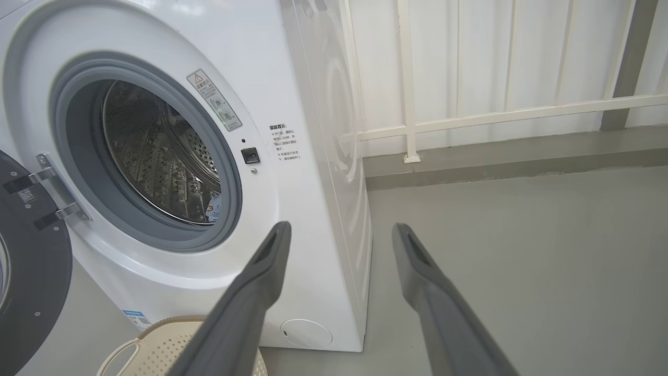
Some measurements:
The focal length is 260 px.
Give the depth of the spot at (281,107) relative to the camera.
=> 29.7 cm
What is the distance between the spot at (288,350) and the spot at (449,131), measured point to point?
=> 100.7 cm
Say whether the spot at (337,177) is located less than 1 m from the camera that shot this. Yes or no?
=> Yes
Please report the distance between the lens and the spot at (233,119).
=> 33.4 cm
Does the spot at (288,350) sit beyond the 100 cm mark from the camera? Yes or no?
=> No
